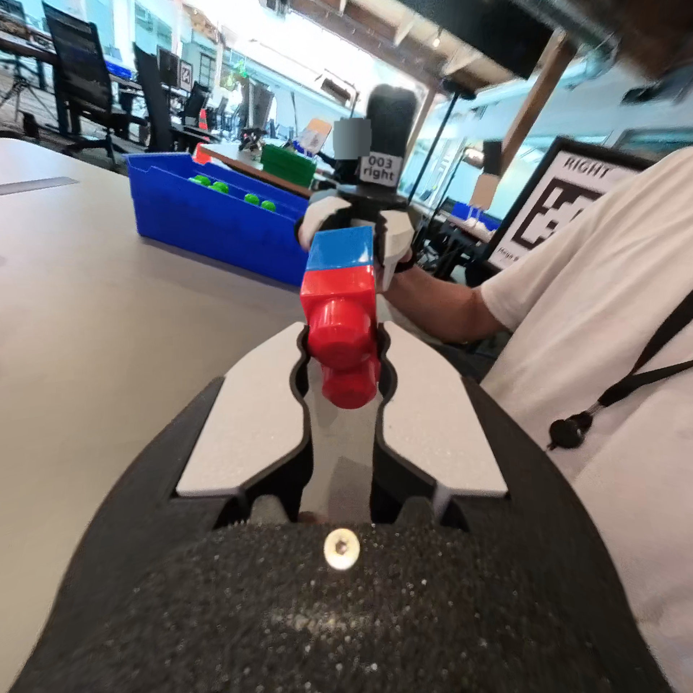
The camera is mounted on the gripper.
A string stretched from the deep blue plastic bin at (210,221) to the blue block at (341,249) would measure 14.6 inches.
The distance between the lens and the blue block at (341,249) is 5.3 inches.
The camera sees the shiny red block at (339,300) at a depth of 4.6 inches.
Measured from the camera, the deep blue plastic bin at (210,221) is 16.5 inches away.
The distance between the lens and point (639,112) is 127.0 inches.
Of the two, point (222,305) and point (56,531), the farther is point (222,305).
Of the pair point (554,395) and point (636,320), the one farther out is point (554,395).
